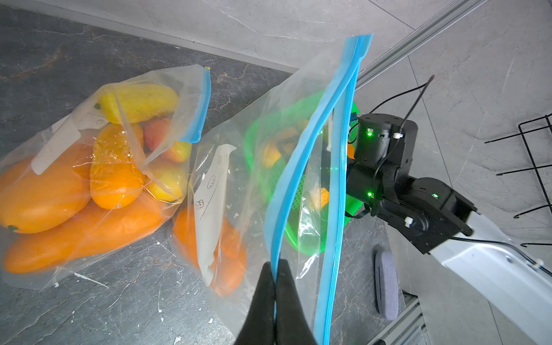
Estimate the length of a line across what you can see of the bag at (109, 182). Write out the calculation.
True size ≈ 15.8 cm
Opposite edges: (73, 111), (139, 239)
Apparent size = √((139 − 73)² + (239 − 111)²) = 144 px
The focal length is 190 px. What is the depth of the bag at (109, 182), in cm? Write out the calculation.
Distance from the camera = focal length × true size / apparent size = 190 × 15.8 / 144 = 20.8 cm
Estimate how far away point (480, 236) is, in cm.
20.5
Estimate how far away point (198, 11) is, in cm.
39.5
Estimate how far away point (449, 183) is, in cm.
55.6
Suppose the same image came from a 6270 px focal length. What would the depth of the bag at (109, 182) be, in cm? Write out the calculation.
Distance from the camera = focal length × true size / apparent size = 6270 × 15.8 / 144 = 688.0 cm
